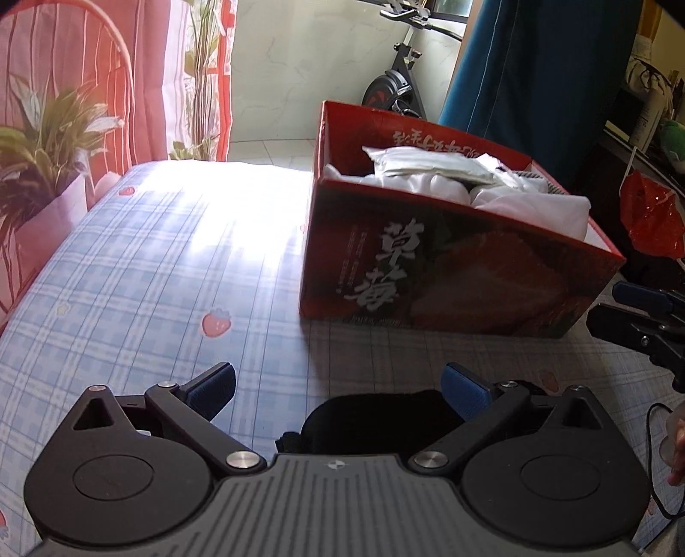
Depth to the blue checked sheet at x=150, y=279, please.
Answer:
0.265 m
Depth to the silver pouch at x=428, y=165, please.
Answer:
0.262 m
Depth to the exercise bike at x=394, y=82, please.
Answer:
1.388 m
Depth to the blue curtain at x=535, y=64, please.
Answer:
0.337 m
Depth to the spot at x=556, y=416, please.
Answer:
0.068 m
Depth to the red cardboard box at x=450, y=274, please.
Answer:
0.230 m
